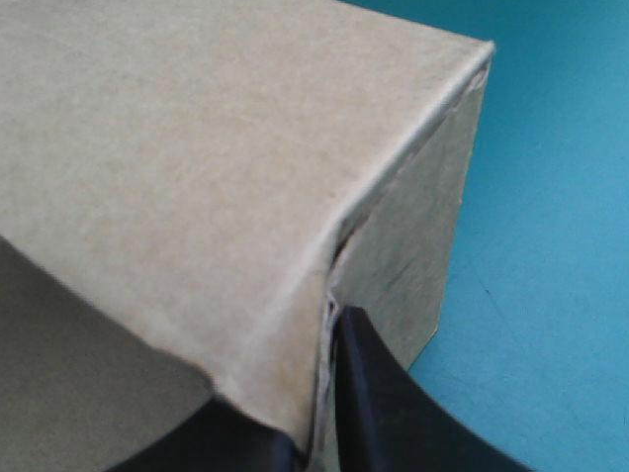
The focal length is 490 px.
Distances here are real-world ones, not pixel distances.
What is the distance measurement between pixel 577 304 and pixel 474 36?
0.197 metres

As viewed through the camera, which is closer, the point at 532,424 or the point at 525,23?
the point at 532,424

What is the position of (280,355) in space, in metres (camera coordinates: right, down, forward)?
(-0.006, 0.020, 0.085)

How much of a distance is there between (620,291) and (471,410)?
0.322 ft

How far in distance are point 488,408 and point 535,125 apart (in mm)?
171

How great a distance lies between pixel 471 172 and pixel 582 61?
0.109 meters

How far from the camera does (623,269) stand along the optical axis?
0.844ft

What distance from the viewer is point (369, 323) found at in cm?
11.0

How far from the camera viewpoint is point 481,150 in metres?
0.303

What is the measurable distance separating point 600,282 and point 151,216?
0.801ft

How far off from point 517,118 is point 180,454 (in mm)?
301

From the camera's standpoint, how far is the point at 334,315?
0.105 metres

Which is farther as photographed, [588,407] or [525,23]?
[525,23]

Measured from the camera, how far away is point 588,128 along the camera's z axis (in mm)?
294

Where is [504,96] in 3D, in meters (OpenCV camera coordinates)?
(0.123, -0.091, 0.315)

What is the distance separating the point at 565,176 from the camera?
0.932ft

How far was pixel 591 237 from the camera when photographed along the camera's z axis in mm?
267

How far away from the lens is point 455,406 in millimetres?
247

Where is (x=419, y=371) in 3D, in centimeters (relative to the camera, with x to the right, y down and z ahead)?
(5.4, 7.0, 25.7)

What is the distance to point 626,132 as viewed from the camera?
28.9 centimetres
